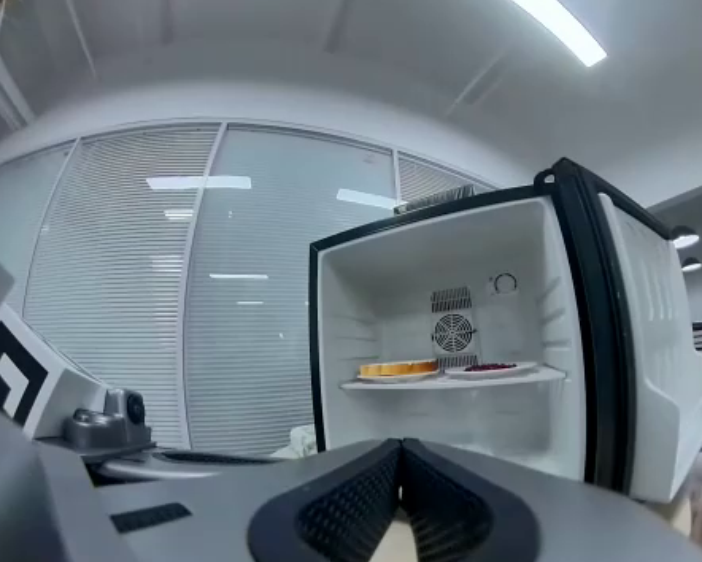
* **real distance point (388, 351) to point (353, 113):** 72.2 inches
* **point (388, 150) distance from viewpoint:** 65.0 inches
* **closest between point (575, 254) and point (353, 113):** Point (575, 254)
* **closest between point (563, 192) and point (388, 351):** Point (563, 192)
* **farther from lens, point (426, 335) or point (216, 211):** Point (216, 211)
